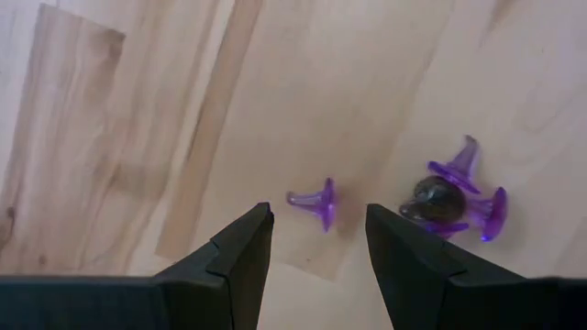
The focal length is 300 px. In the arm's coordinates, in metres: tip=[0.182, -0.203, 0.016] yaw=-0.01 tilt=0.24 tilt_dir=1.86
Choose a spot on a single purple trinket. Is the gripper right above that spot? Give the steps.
Single purple trinket: pixel (312, 198)
Where the gripper would land: (322, 203)
Error right in the image ≈ -0.005 m
Error up in the image ≈ 0.001 m
Image right, in the arm's axes = (cos(yaw), sin(yaw)) = (cos(-0.01), sin(-0.01)) = (1.000, -0.010)
Image up, in the arm's axes = (-sin(yaw), cos(yaw)) = (0.010, 1.000)
Move = error right · image right + error up · image up = -0.005 · (1.000, -0.010) + 0.001 · (0.010, 1.000) = (-0.005, 0.001) m
Goal = tip + move = (0.182, -0.203) + (-0.005, 0.001) = (0.177, -0.202) m
Distance to move = √((-0.005)² + 0.001²) = 0.005 m
Lined up (within 0.02 m)? 0.005 < 0.02, so yes
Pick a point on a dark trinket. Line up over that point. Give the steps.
Dark trinket: pixel (438, 194)
Where the gripper would land: (322, 203)
Error right in the image ≈ 0.048 m
Error up in the image ≈ 0.005 m
Image right, in the arm's axes = (cos(yaw), sin(yaw)) = (cos(-0.01), sin(-0.01)) = (1.000, -0.010)
Image up, in the arm's axes = (-sin(yaw), cos(yaw)) = (0.010, 1.000)
Move = error right · image right + error up · image up = 0.048 · (1.000, -0.010) + 0.005 · (0.010, 1.000) = (0.048, 0.005) m
Goal = tip + move = (0.182, -0.203) + (0.048, 0.005) = (0.230, -0.198) m
Distance to move = √(0.048² + 0.005²) = 0.048 m
Lined up before moving (within 0.02 m)? 0.048 ≥ 0.02, so no
